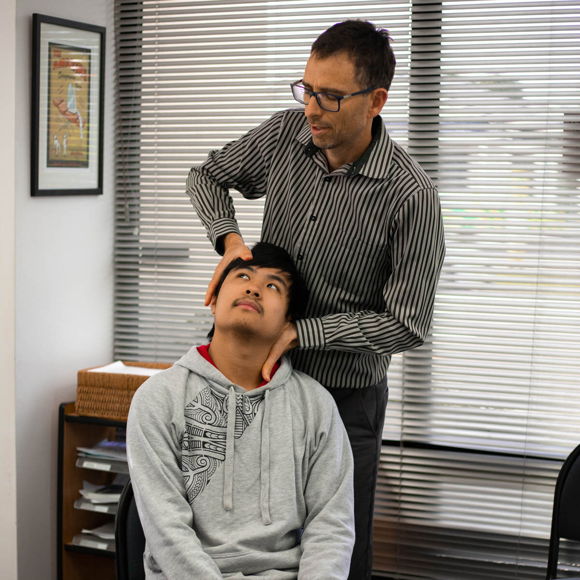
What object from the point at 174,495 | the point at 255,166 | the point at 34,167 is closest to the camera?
the point at 174,495

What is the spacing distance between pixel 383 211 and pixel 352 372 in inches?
17.2

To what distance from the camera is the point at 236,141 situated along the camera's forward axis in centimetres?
188

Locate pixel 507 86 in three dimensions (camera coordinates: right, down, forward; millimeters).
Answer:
(794, -743, 2410)

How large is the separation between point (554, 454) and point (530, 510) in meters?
0.24

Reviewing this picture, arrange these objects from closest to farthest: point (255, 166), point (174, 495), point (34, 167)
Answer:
point (174, 495) < point (255, 166) < point (34, 167)

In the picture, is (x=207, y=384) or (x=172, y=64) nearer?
(x=207, y=384)

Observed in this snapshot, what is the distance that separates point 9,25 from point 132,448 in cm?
162

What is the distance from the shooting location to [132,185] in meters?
2.88

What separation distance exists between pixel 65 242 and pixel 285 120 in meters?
1.18

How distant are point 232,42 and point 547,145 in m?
1.31

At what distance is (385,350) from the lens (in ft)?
5.36

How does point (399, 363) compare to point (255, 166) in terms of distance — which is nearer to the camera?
point (255, 166)

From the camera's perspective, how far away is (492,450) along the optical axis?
8.31 feet

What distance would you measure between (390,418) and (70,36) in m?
1.92

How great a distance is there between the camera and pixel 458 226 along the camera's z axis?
2.50 m

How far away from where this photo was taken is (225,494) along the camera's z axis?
58.9 inches

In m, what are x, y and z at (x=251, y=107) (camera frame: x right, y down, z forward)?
(-0.16, -0.74, 2.68)

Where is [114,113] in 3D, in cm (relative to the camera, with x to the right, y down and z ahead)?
(-76, -76, 283)

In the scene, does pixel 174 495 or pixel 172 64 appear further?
pixel 172 64

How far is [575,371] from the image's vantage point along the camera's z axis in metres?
2.43

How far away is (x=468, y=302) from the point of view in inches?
98.6

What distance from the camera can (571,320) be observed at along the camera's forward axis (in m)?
2.43
